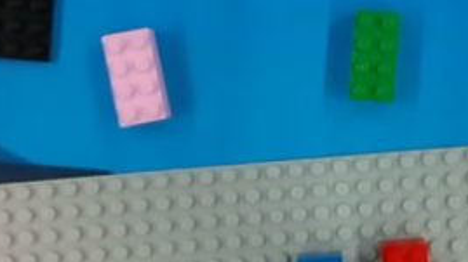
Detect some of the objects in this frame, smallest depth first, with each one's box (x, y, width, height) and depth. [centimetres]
1. pink toy brick: [103, 28, 67, 99], 26.9 cm
2. green toy brick: [350, 10, 50, 92], 27.2 cm

